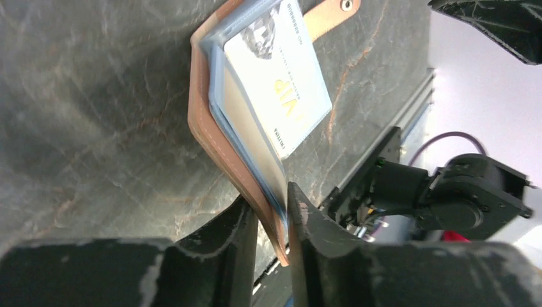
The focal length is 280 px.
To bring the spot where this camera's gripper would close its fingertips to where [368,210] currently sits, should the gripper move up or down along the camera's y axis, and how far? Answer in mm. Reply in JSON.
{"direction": "down", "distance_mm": 55}

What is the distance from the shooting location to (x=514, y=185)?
0.27 meters

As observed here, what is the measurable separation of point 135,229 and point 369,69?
0.28m

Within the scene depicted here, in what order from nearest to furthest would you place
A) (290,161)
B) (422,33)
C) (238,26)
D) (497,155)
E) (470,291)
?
(470,291) → (238,26) → (290,161) → (422,33) → (497,155)

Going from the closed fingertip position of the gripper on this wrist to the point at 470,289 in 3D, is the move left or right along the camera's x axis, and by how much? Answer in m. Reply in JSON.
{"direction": "right", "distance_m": 0.023}

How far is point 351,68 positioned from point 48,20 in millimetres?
242

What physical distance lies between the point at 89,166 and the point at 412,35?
43.2 cm

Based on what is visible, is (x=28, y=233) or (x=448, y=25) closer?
(x=28, y=233)

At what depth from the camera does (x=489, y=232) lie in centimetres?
26.6

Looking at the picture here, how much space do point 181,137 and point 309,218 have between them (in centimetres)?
8.8

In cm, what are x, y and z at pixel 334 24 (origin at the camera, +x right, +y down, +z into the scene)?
(4.9, -10.7, 22.6)

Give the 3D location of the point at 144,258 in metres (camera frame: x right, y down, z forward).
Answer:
(-0.015, 0.012, 0.032)

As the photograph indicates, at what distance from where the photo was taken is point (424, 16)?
0.42 meters

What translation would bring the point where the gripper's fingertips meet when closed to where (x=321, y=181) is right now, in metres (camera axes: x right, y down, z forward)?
(0.048, 0.009, 0.127)

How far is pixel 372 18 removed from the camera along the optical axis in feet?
0.95

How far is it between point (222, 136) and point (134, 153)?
6.1 cm

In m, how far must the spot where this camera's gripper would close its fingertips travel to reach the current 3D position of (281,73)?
0.07

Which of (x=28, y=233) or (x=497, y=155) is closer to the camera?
(x=28, y=233)

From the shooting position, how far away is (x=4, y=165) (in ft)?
0.32

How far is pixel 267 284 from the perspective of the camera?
0.24m

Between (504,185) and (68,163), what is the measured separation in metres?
0.35

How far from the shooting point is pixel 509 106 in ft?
1.60

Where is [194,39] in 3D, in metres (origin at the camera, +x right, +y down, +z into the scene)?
(-0.041, -0.058, 0.139)

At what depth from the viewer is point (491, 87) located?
0.49m

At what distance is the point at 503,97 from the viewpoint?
486mm

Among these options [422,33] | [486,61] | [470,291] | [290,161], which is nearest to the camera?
[470,291]

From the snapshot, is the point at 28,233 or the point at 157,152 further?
the point at 157,152
